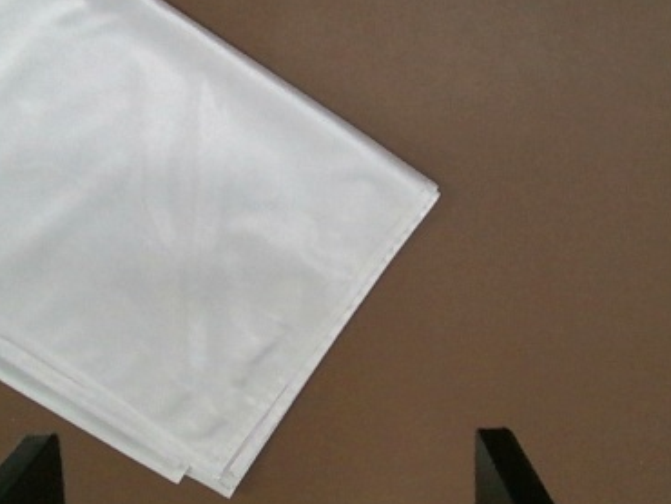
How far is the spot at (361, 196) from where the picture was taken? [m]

It's roughly 0.594 m from the lens.

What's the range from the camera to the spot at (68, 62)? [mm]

The camera is 570 mm from the spot at (68, 62).

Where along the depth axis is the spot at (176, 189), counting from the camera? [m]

0.594 m from the camera.

